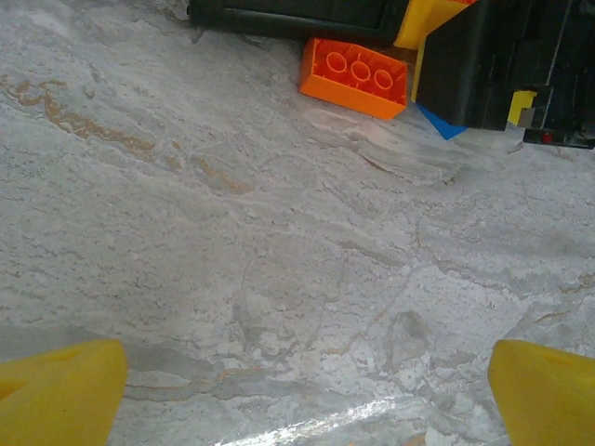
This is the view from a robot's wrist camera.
Sorting the image centre and the smaller blue plastic brick at (447,134) by x ascending, which comes first, the centre or the object?
the centre

Horizontally in the camera view, the space between the smaller blue plastic brick at (447,134) and the orange-red rectangular plastic brick at (351,76) lies on which side of the orange-red rectangular plastic brick at (351,76), right or left?
right

